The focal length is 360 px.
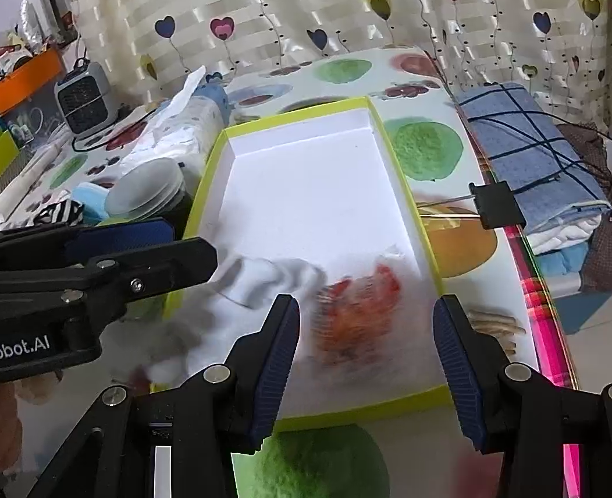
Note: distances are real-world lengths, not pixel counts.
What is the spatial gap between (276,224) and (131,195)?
0.115m

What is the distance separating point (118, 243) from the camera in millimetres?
167

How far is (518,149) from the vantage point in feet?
1.708

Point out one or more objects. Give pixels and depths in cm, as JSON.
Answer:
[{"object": "binder clip", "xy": [500, 205], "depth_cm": 22.7}]

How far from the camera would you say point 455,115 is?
32.4cm

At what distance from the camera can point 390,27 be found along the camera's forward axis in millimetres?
591

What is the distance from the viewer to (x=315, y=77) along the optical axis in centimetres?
47.4

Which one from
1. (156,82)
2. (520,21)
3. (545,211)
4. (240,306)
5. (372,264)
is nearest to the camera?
(240,306)

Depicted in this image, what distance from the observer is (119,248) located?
0.168 metres

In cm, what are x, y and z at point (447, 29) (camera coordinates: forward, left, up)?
(55.5, -25.9, 42.1)

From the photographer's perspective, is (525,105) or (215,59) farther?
(215,59)

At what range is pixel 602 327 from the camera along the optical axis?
68.5cm

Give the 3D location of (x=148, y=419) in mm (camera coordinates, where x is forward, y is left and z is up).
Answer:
(74, 39, -41)

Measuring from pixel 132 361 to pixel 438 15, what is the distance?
0.699 metres

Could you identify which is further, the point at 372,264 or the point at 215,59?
the point at 215,59

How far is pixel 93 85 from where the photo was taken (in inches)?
20.83

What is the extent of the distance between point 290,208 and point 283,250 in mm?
43

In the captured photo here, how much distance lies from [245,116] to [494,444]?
1.461 ft
